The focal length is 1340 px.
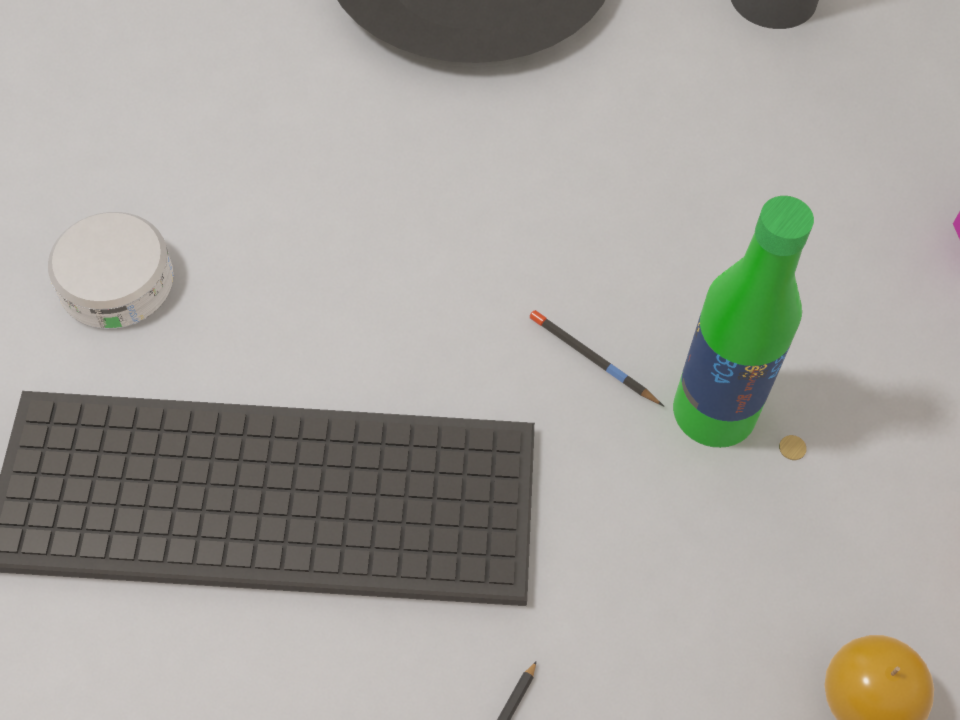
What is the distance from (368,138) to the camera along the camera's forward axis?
106.9 centimetres

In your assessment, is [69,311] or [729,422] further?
[69,311]

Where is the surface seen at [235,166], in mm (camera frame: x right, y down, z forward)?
(-192, -152, 1052)

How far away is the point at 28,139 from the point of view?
41.74 inches

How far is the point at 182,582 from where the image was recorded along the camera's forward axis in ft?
2.863

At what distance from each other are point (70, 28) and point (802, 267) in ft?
2.072

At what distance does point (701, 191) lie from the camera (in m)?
1.050

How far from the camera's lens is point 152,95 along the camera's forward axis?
1086 millimetres

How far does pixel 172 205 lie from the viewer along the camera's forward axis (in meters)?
1.031

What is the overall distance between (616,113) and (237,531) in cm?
46.3

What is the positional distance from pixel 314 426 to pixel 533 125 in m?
0.325

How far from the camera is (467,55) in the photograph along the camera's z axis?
3.579 ft

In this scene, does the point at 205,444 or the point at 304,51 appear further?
the point at 304,51

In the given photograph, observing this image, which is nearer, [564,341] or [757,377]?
[757,377]

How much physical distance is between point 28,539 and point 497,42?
1.781 ft

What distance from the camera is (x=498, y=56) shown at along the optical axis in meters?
1.089

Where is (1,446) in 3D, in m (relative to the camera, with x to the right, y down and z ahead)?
(-0.330, 0.060, 0.925)

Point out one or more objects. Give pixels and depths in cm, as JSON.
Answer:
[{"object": "bottle", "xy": [745, 330], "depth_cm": 81.2}, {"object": "pencil", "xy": [593, 356], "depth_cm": 96.4}]
